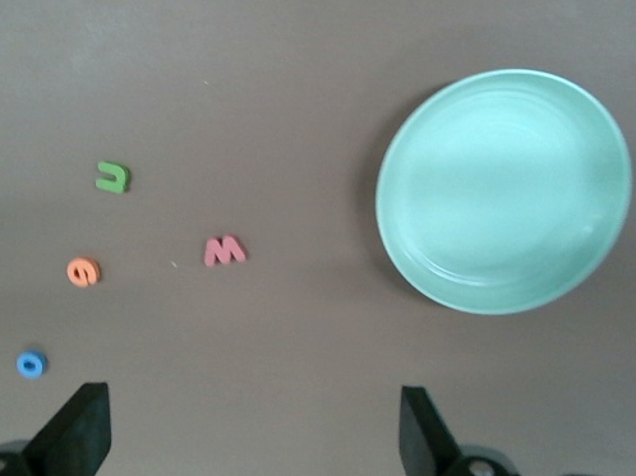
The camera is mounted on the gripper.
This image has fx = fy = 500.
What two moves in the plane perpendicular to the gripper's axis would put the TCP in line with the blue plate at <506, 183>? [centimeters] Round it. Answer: right: 19, up: 6
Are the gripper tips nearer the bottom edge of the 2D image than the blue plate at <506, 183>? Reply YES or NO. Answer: YES
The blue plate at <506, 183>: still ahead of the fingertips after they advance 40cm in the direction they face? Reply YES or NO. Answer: NO
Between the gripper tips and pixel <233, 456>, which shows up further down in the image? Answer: pixel <233, 456>
